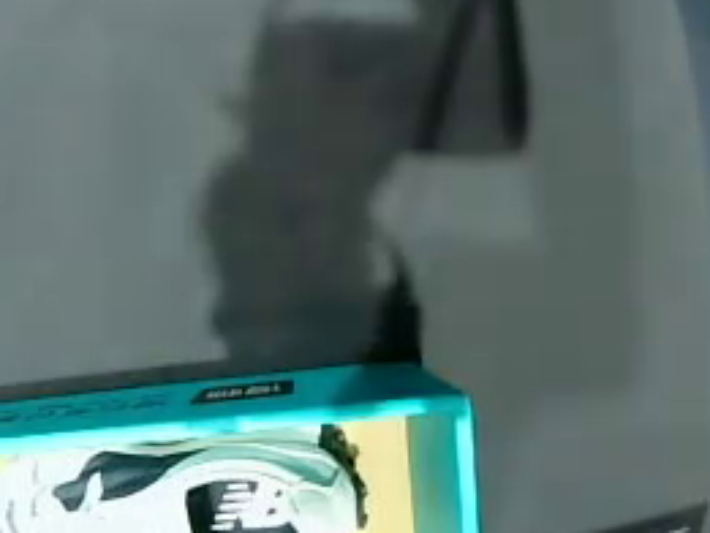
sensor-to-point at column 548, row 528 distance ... 401 millimetres
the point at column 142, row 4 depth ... 388 millimetres
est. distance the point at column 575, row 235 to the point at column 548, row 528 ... 231 millimetres
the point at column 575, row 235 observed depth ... 411 millimetres
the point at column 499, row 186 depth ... 406 millimetres
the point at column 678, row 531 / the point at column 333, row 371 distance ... 346 millimetres
